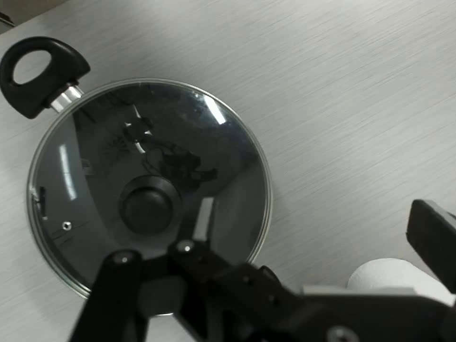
**Question:** Compute the real length of the stubby black wall-side handle near (29, 96). Reply in plain English.
**Answer:** That's around 3.1 inches.

**Question:** Taking depth into account, what's the distance between the lid near (147, 196) and the stubby black wall-side handle near (29, 96)? Reply in plain English.
**Answer:** I get 6.2 inches.

